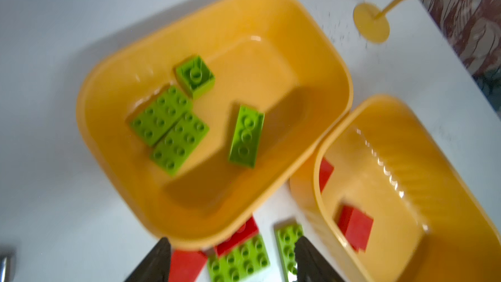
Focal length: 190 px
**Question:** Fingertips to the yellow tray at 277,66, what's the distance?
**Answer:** My estimate: 231 mm.

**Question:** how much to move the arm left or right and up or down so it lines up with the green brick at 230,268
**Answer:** Slide 0 mm left and 109 mm down.

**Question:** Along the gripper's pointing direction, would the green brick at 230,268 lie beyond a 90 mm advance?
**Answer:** No

